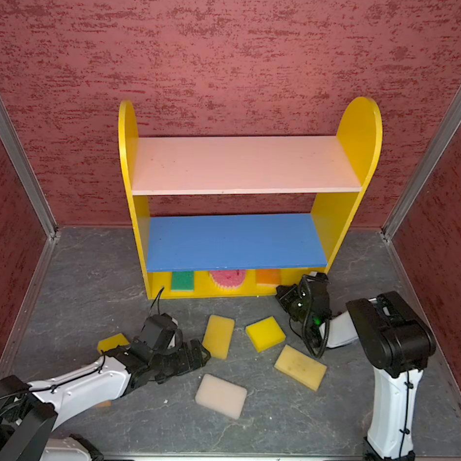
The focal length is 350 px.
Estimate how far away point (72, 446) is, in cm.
61.8
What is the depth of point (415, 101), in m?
0.929
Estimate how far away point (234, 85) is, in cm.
88.5
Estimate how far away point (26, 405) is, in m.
0.472
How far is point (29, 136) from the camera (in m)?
1.010
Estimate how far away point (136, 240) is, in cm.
85.2
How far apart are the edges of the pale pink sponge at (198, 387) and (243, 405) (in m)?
0.115
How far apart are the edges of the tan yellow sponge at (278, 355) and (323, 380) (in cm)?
12.3
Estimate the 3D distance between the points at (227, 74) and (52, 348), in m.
0.839
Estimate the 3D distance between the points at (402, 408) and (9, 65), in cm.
112.3
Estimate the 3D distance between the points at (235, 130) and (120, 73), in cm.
32.8
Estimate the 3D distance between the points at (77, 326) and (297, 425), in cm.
63.0
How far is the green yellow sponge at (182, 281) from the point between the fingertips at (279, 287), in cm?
29.3
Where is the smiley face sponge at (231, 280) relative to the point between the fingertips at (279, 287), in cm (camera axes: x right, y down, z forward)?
-14.6, -2.2, -2.7
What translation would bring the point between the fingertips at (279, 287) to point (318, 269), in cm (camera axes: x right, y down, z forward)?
9.5, -5.6, -7.4
